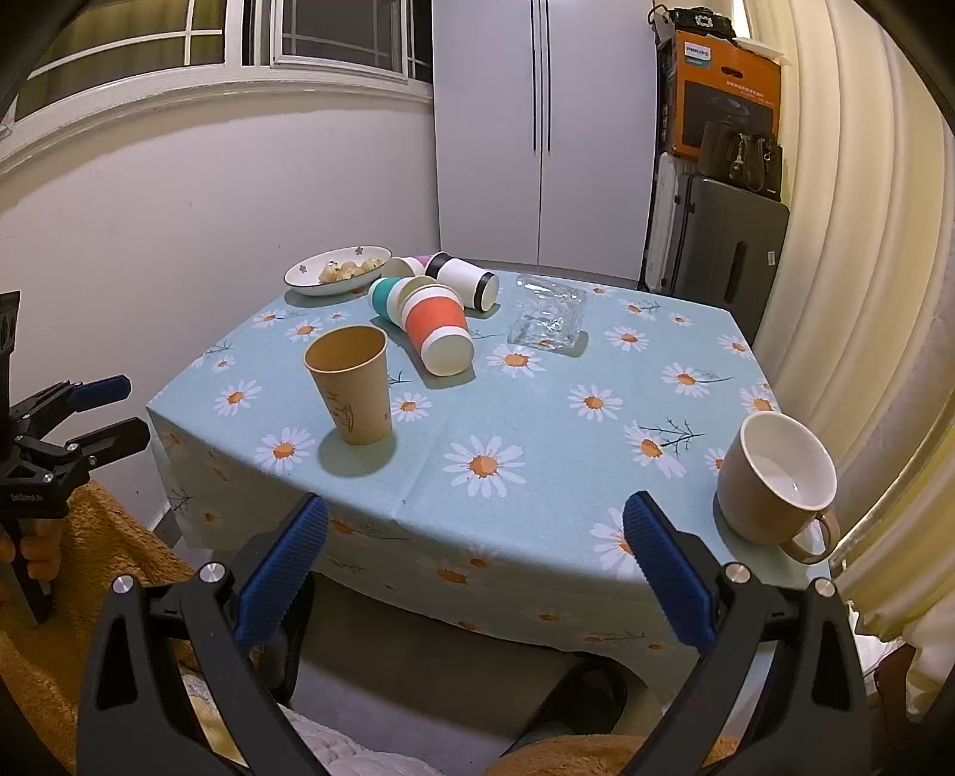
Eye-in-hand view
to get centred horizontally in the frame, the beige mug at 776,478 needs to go left.
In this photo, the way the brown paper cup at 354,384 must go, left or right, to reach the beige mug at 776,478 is right.
